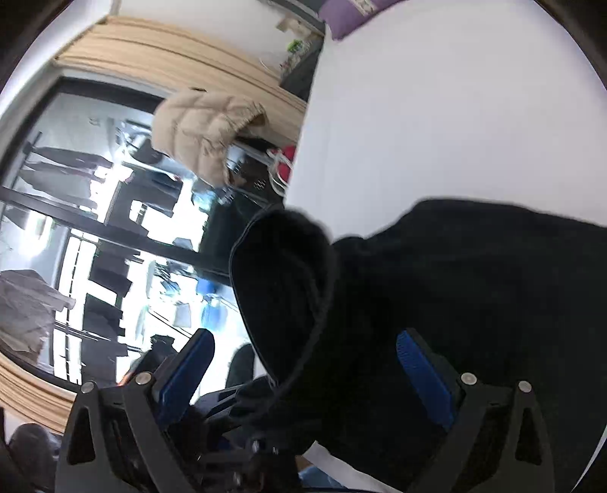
Q: What's the camera depth reading for the surface at (206, 79) (feet)?
A: 4.5 ft.
Q: Distance of the surface at (157, 94) from the lens (feet)?
A: 4.3 ft.
Q: Which is the far one, the surface at (372, 229) or the surface at (285, 70)?
A: The surface at (285, 70).
